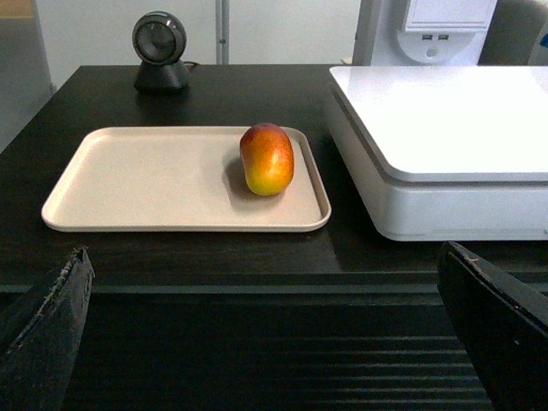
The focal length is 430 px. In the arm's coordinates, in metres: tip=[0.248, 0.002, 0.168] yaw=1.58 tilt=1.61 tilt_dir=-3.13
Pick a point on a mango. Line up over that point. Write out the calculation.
Mango: pixel (267, 158)
Spot straight below the gripper: below the picture
Offset right in the picture ≈ 0.041 m
Offset up in the picture ≈ 0.337 m
Picture right, in the arm's axes = (cos(yaw), sin(yaw)) = (cos(1.58), sin(1.58)) = (-0.009, 1.000)
Picture up, in the arm's axes = (-sin(yaw), cos(yaw)) = (-1.000, -0.009)
Move = offset right × picture right + offset up × picture up = 0.041 × (-0.009, 1.000) + 0.337 × (-1.000, -0.009) = (-0.337, 0.038) m
New position = tip + move = (0.248, 0.002) + (-0.337, 0.038) = (-0.089, 0.040) m
Length of the move = √((-0.337)² + 0.038²) = 0.339 m
Already lined up (within 0.02 m)? 0.339 ≥ 0.02, so no
